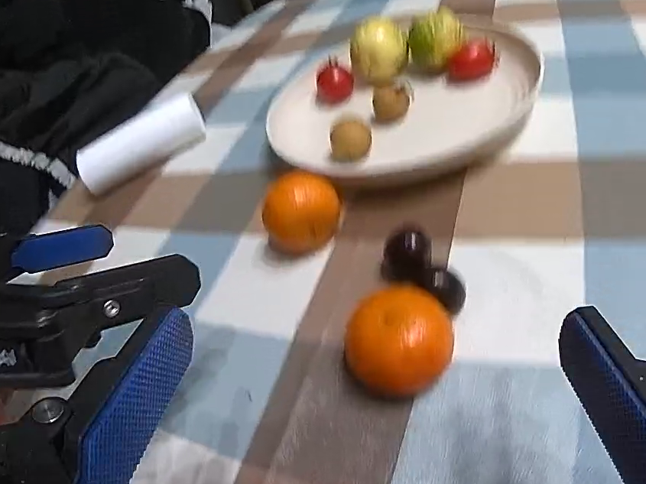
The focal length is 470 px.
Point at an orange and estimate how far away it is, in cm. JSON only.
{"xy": [398, 334], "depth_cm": 16.2}
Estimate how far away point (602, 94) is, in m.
0.290
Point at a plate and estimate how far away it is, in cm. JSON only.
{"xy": [449, 128], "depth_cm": 30.2}
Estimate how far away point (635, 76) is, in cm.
29.5
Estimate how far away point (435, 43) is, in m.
0.332
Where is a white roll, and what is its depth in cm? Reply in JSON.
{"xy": [160, 131], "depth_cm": 37.6}
